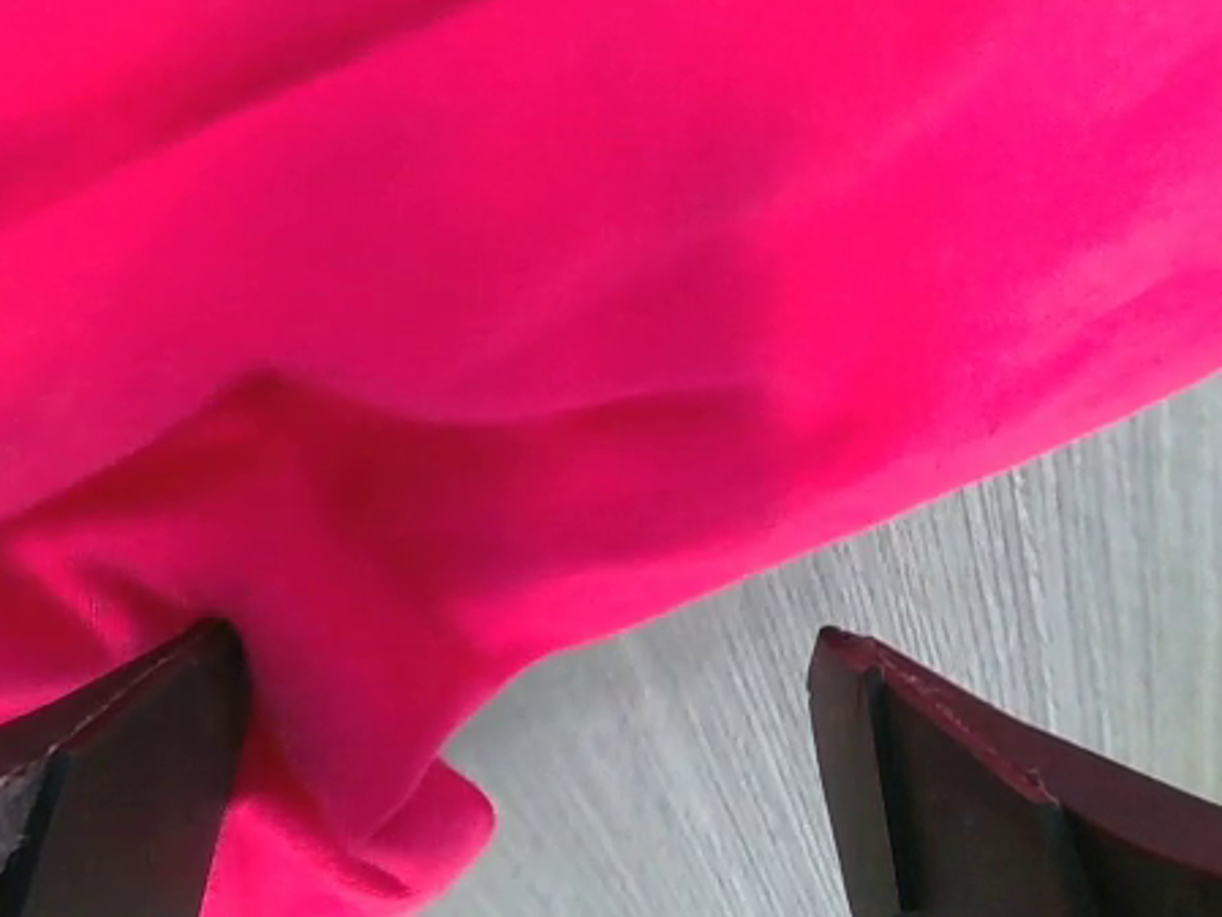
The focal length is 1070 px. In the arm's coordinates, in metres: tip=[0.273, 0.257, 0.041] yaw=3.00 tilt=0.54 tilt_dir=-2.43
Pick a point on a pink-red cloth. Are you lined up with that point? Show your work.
Pink-red cloth: pixel (404, 273)
Where the gripper would land: (497, 607)
Offset right in the picture ≈ -0.010 m
Offset up in the picture ≈ 0.051 m
Picture right, in the arm's axes = (cos(yaw), sin(yaw)) = (cos(3.00), sin(3.00)) = (-0.990, 0.141)
Picture up, in the arm's axes = (-sin(yaw), cos(yaw)) = (-0.141, -0.990)
Move = offset right × picture right + offset up × picture up = -0.010 × (-0.990, 0.141) + 0.051 × (-0.141, -0.990) = (0.003, -0.052) m
Target = tip + move = (0.273, 0.257) + (0.003, -0.052) = (0.276, 0.205) m
Distance to move = √(0.003² + (-0.052)²) = 0.052 m
Lined up (within 0.02 m)? 0.052 ≥ 0.02, so no
